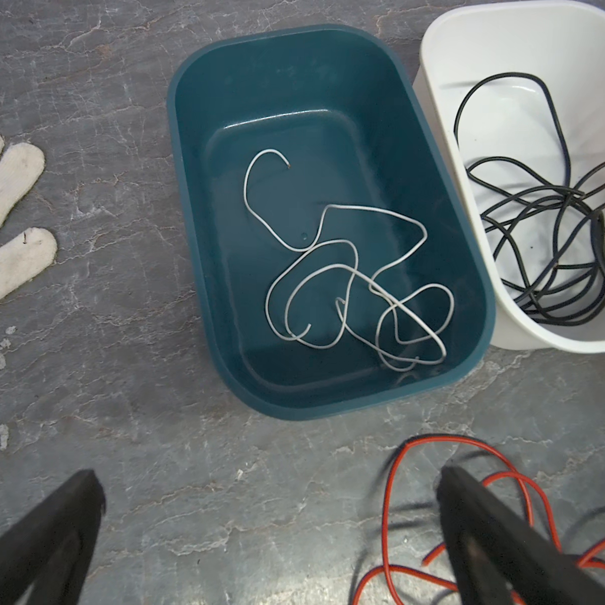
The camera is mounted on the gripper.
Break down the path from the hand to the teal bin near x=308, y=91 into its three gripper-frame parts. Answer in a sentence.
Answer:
You'd move 42 millimeters to the right, 104 millimeters up and 261 millimeters forward.
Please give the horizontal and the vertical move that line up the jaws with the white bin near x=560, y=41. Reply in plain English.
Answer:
Needs 241 millimeters to the right and 138 millimeters up to point at the white bin near x=560, y=41.
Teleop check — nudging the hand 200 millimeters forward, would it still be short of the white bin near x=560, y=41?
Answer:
Yes.
